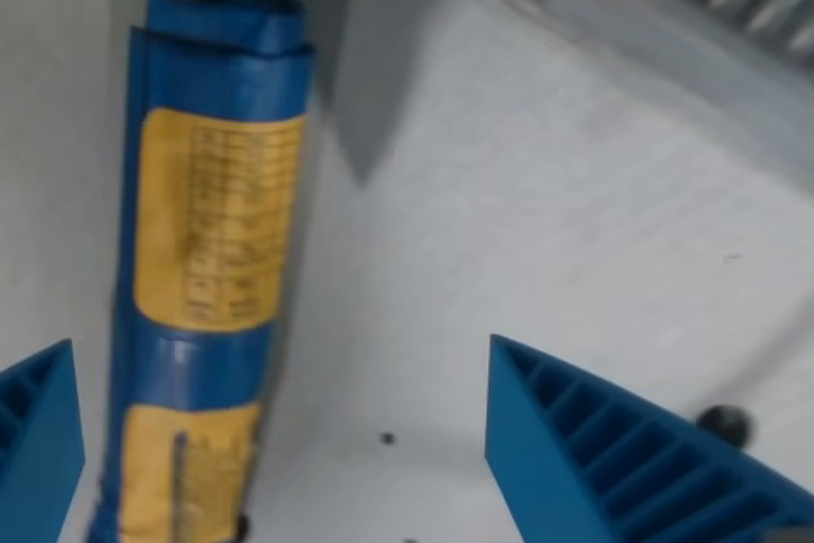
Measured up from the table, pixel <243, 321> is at 29 mm.
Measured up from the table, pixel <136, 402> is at 28 mm.
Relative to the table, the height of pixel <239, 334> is 29 mm.
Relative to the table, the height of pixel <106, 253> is 0 mm.
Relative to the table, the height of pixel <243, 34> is 30 mm.
